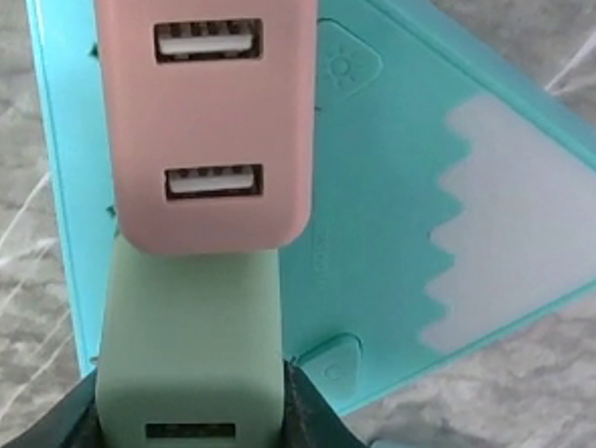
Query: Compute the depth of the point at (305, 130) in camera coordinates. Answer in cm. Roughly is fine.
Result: approx. 11 cm
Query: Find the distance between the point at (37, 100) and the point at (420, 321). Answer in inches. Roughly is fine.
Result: approx. 4 in
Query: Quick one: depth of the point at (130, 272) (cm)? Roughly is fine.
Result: approx. 12 cm
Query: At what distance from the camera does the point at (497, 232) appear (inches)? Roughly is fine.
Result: approx. 6 in
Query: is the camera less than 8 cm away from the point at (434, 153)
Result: no
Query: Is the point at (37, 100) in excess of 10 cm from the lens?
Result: yes
